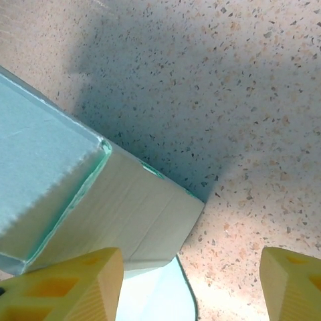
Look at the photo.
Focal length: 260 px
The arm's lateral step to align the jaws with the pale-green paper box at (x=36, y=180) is 0.05 metres to the left.
